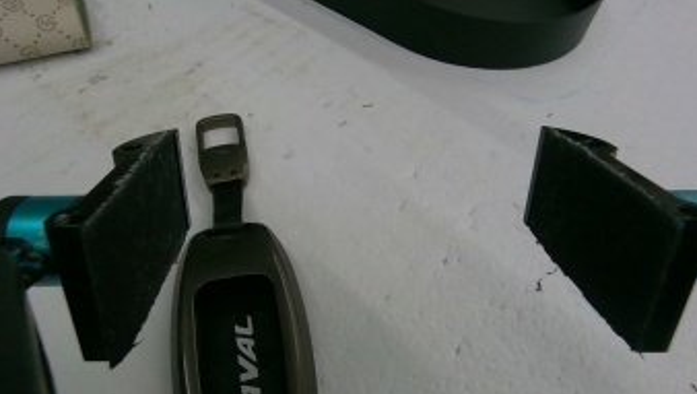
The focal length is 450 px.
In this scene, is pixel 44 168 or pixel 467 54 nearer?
pixel 44 168

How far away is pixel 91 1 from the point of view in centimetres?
25.9

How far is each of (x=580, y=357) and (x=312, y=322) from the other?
89mm

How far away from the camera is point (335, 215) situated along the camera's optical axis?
179mm

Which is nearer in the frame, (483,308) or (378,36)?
(483,308)

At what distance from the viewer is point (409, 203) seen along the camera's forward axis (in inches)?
7.33

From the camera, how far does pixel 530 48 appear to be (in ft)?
0.781

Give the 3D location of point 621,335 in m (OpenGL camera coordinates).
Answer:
(0.049, -0.025, -0.084)

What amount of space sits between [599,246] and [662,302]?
0.015 metres

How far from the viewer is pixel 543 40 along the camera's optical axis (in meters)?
0.236

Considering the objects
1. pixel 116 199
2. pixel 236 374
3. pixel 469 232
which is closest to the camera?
pixel 116 199

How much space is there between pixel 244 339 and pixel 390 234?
0.230ft

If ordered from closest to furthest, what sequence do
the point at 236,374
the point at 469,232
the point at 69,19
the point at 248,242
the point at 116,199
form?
the point at 116,199 < the point at 236,374 < the point at 248,242 < the point at 469,232 < the point at 69,19

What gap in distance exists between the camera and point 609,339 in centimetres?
15.9

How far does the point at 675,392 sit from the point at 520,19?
0.700ft

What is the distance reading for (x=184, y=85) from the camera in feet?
0.717

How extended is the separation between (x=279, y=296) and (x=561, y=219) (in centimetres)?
8.2

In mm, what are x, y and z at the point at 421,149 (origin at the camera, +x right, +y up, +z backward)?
(33, 22, -205)

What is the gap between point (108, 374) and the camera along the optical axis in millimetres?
137

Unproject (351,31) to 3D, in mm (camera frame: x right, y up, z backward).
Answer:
(2, 96, -257)

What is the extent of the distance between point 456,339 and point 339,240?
2.12 inches

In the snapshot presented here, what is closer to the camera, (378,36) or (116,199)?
(116,199)

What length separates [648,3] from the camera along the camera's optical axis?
0.303 meters
